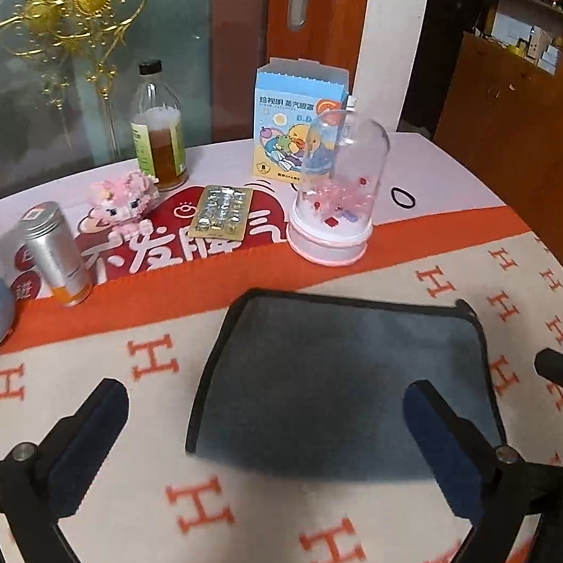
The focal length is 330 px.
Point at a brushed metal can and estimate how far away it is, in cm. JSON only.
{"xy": [56, 254], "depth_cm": 28.7}
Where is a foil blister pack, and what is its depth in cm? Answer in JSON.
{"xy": [223, 212], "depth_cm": 43.6}
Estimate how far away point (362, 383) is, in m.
0.288
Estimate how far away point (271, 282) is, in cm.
37.1
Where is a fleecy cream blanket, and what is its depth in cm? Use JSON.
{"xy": [254, 532], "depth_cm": 21.1}
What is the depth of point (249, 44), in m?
0.491
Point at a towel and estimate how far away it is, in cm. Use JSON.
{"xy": [345, 382], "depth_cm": 28.8}
